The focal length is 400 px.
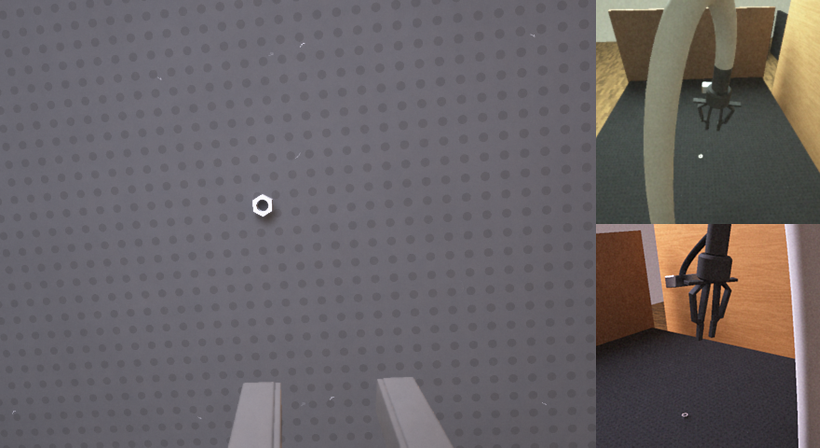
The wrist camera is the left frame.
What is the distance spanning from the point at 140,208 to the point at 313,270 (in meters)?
0.13

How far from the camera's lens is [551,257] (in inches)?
10.52

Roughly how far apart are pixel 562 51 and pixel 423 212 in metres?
0.13

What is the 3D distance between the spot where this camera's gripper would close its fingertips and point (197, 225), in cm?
20.1

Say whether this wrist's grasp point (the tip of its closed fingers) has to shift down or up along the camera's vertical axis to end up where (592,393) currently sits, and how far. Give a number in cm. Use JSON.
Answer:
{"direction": "down", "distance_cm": 7.1}

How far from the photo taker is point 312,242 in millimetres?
278

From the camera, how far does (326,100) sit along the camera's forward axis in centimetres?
26.8

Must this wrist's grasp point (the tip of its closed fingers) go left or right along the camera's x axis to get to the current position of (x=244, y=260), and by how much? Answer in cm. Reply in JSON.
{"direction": "left", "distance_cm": 4.6}

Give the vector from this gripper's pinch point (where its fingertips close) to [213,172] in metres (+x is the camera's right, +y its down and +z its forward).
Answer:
(-0.066, -0.080, 0.175)

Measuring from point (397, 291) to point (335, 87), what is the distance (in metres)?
0.14

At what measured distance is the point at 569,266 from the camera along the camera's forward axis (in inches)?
10.51

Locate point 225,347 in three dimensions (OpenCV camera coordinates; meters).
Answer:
(-0.053, 0.089, 0.291)

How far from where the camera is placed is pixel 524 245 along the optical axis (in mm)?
268

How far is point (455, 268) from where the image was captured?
273 mm

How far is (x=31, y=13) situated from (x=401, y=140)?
0.882 ft

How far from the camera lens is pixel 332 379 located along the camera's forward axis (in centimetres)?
28.7

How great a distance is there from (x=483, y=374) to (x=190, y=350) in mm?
209

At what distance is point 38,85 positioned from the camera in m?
0.28

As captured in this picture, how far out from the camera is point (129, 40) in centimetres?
27.4

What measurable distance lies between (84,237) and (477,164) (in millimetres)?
279

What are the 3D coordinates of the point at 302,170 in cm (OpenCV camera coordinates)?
(0.3, -3.7, 27.4)

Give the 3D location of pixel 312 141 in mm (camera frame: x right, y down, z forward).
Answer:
(10, -55, 271)
